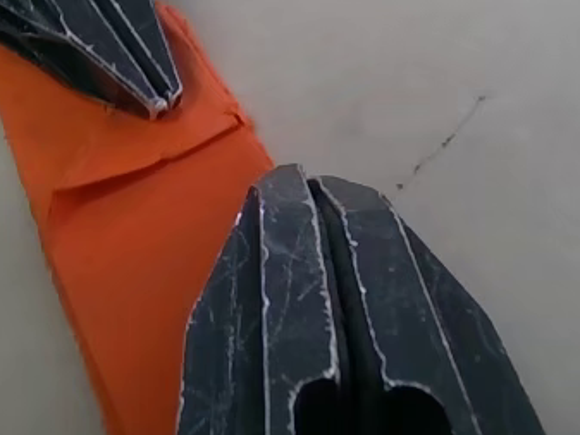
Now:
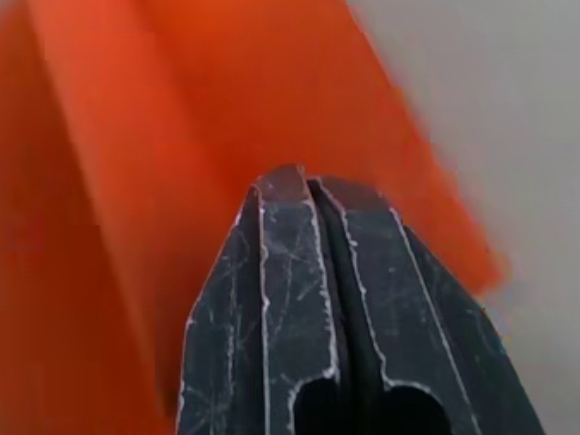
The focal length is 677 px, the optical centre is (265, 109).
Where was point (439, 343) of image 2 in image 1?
on the gripper
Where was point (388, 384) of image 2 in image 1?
on the gripper
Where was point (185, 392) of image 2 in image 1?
on the gripper
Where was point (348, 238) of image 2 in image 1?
on the gripper
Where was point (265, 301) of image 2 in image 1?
on the gripper
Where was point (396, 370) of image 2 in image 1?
on the gripper
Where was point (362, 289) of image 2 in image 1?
on the gripper
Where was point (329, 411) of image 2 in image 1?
on the gripper
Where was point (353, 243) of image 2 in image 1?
on the gripper
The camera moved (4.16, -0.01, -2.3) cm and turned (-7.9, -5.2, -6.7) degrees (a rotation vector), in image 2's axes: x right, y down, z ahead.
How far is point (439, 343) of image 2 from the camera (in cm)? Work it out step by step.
Same point in image 1: it moves with the camera, so can't triangulate
Estimated depth ≈ 6.2 cm
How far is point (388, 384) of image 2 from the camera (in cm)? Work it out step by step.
Same point in image 1: it moves with the camera, so can't triangulate
Estimated depth ≈ 5.7 cm
